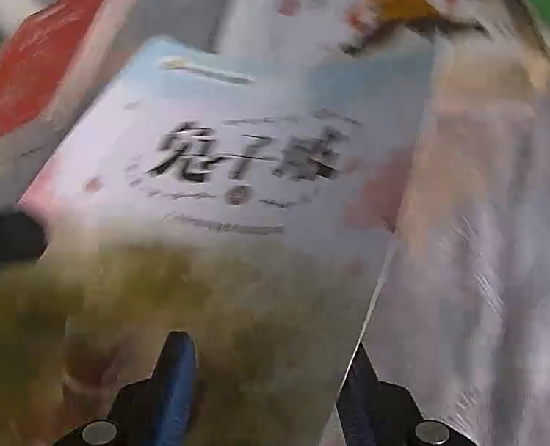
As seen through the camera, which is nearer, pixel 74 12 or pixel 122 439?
pixel 122 439

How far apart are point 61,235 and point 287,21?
172 millimetres

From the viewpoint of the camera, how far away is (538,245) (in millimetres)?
138

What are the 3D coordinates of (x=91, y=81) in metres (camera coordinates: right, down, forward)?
(-0.141, -0.111, 0.320)

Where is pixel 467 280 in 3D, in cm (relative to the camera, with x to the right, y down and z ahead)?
(6.6, 1.9, 14.5)

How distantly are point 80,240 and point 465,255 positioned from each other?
14.3cm

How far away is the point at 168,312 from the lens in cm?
13.8

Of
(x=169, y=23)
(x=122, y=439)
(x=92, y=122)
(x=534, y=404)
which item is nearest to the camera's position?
(x=122, y=439)

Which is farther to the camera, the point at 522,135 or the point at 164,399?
the point at 522,135

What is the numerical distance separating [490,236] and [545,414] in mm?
64

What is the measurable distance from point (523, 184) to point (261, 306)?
103 millimetres

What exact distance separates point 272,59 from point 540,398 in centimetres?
20.5

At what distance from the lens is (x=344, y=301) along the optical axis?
119mm

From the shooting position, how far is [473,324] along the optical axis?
0.138 m

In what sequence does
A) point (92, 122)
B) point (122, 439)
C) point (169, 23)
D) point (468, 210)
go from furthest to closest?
point (169, 23), point (92, 122), point (468, 210), point (122, 439)

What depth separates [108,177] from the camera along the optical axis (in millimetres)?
182

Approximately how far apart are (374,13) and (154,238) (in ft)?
0.541

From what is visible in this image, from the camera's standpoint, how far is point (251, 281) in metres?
0.137

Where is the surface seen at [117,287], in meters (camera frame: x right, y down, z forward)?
(-0.054, 0.022, 0.149)

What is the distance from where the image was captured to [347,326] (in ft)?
0.374

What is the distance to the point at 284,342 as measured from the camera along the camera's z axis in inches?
4.61

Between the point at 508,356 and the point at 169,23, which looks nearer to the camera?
the point at 508,356

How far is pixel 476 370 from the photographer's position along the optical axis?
0.132 meters
